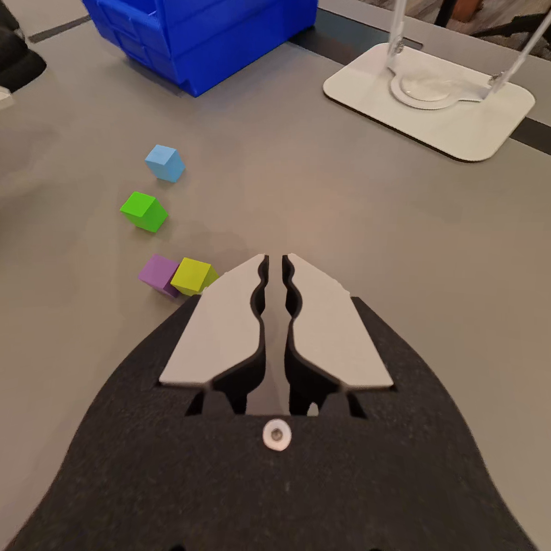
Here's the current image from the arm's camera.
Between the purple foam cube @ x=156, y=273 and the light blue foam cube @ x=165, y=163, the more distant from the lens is the light blue foam cube.
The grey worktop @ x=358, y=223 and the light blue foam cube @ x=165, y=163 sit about 8.2 inches from each other.
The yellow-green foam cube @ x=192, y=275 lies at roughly 7.4 inches from the camera.
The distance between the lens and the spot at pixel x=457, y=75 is 12.2 inches.
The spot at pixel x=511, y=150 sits 10.2 inches from the camera.
